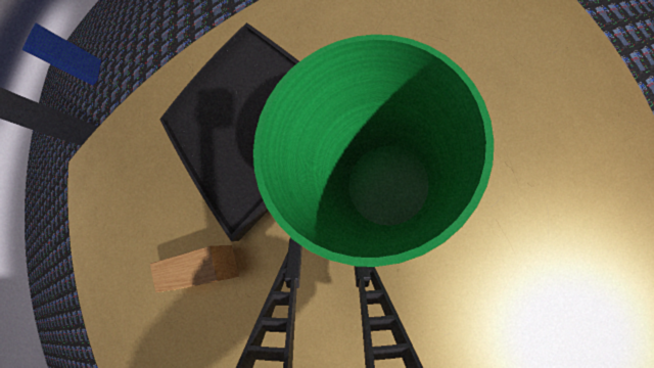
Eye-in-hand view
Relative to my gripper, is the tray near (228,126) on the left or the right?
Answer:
Confirmed: left.
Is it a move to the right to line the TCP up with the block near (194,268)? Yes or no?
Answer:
no
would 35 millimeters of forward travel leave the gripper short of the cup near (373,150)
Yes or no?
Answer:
yes
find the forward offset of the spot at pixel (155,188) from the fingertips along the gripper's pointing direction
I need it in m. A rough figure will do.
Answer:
0.11 meters ahead.
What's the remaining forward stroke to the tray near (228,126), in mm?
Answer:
Approx. 121 millimeters.
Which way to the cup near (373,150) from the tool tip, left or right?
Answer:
I'd say right.
